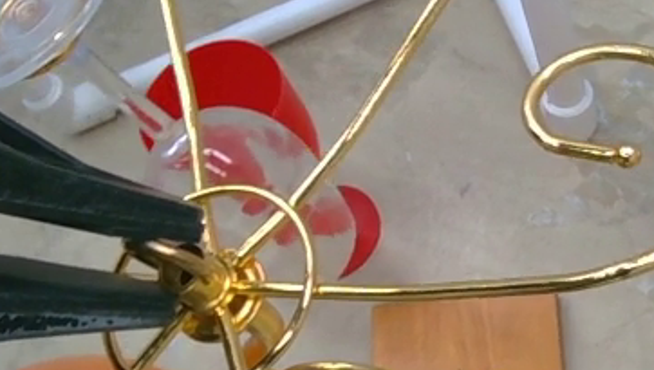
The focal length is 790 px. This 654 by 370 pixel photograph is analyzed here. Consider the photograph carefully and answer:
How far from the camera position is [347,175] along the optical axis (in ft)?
1.940

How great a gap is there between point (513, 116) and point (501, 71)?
0.042 meters

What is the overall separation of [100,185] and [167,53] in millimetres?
529

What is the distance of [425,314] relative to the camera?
49.7 cm

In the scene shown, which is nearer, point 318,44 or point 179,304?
point 179,304

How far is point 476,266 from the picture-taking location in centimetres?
51.9

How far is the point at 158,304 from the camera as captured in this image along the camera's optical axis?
187 mm

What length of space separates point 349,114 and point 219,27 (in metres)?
0.161

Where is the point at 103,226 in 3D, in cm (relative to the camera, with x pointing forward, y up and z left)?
(17.4, -0.9, 4.4)

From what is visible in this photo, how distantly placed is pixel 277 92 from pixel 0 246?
1.106ft

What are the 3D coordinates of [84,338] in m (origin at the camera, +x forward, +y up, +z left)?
(0.616, -0.113, 0.171)

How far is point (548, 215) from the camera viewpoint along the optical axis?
51.5 cm

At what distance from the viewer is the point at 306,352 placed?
54.1 centimetres

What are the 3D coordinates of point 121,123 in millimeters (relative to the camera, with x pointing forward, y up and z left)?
(699, 48, 161)

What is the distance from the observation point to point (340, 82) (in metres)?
0.634

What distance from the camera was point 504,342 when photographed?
46.7 cm

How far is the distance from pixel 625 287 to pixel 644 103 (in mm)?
139

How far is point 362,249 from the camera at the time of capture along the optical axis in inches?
21.81

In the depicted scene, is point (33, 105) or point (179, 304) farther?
point (33, 105)

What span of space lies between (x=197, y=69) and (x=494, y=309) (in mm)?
224
